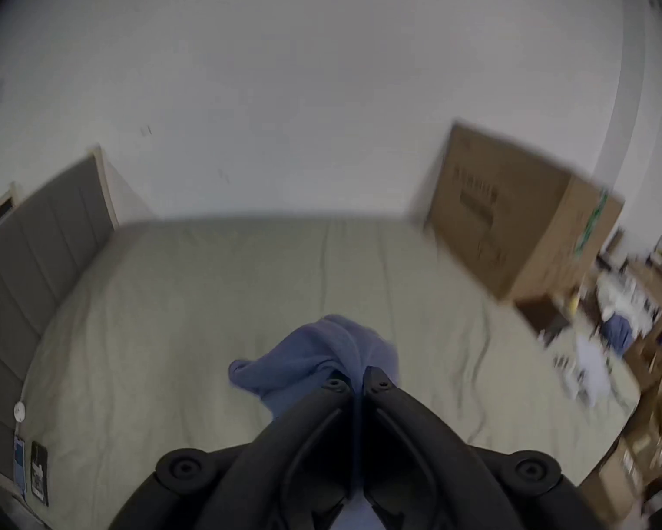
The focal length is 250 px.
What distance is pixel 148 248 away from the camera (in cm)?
77.6

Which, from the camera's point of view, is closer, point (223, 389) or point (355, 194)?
point (223, 389)

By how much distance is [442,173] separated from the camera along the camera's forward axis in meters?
0.99

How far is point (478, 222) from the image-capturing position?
0.78 metres

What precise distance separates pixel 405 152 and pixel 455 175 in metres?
0.23

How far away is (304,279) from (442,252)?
570mm

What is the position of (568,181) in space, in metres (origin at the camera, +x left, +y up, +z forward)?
(-0.589, 0.214, 0.399)

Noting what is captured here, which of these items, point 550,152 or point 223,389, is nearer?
point 223,389

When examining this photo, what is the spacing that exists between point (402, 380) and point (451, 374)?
4.95 inches

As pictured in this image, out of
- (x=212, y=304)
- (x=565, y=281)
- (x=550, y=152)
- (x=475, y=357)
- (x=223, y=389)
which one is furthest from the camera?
(x=550, y=152)

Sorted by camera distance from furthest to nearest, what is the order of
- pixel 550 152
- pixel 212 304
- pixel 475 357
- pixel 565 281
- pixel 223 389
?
pixel 550 152
pixel 565 281
pixel 212 304
pixel 475 357
pixel 223 389

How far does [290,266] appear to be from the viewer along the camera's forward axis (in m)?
0.76

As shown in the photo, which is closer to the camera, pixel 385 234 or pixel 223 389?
pixel 223 389

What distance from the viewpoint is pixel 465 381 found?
0.47 metres

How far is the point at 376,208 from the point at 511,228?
591 millimetres

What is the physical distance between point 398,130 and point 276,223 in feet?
2.01

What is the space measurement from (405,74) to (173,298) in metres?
1.07

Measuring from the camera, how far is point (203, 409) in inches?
15.46

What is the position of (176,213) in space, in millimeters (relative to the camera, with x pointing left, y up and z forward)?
(691, 223, 953)

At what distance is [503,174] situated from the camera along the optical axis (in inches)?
25.03

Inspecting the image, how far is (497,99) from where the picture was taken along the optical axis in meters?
0.75

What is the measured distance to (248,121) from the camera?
30.53 inches

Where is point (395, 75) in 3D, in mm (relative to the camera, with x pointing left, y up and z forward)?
(-219, 702, 715)
